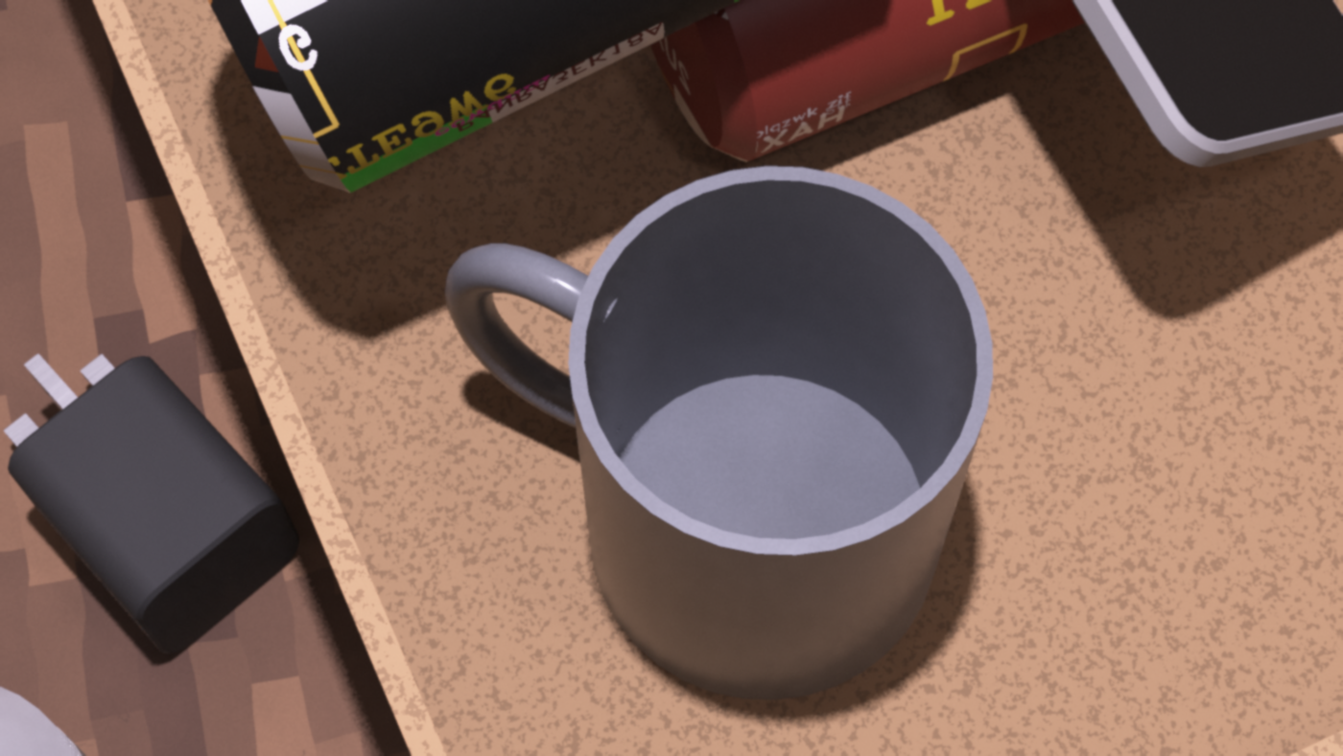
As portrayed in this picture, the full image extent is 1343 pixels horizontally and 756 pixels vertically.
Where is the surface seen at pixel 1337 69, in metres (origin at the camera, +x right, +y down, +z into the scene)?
(0.144, -0.067, 0.486)

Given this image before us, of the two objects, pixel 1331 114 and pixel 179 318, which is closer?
pixel 1331 114

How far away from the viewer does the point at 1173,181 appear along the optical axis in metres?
0.55

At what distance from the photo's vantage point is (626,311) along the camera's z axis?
0.46 meters

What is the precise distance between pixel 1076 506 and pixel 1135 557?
0.02 meters

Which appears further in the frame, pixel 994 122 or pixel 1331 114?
pixel 994 122

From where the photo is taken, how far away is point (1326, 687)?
501 millimetres

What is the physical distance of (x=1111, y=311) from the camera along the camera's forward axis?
1.763 ft

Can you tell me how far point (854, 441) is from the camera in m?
0.52

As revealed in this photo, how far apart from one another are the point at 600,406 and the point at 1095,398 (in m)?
0.13

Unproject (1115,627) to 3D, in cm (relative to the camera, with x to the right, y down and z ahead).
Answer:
(10.0, 5.6, 50.6)

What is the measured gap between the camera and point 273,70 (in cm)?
42.7

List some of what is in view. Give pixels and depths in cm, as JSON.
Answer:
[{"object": "mug", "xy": [756, 417], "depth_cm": 52.3}]

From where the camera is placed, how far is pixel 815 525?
1.680ft

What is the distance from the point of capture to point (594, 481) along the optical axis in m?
0.44

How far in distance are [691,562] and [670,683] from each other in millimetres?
85

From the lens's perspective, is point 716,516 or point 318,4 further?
point 716,516

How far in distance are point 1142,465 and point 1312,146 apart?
0.10 metres
